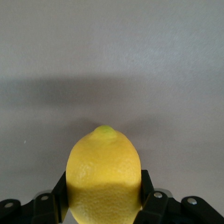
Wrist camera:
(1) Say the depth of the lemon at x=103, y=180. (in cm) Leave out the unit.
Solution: 12.5
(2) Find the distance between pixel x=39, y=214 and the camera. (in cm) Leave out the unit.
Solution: 9.5
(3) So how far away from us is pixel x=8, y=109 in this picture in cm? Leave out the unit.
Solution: 19.7
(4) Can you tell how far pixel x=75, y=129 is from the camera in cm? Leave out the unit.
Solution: 19.9
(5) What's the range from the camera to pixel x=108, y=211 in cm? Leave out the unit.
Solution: 12.2
